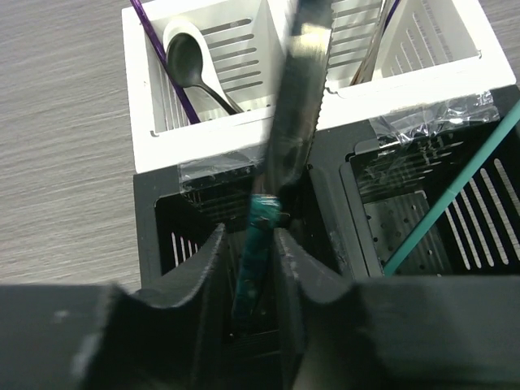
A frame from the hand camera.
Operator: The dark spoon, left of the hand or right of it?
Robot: left
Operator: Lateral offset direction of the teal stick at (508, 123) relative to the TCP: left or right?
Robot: right
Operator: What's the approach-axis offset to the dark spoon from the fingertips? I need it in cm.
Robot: 10.0 cm
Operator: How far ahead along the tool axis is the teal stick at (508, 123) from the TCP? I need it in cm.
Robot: 3.0 cm
